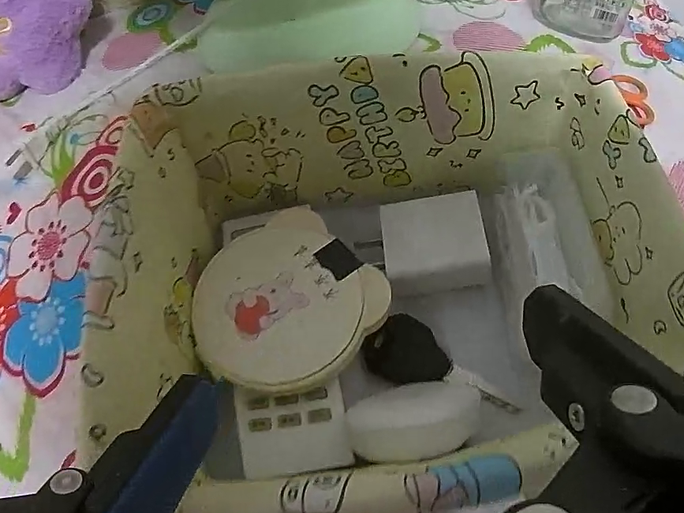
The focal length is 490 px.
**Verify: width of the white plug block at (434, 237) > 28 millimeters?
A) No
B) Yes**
B) Yes

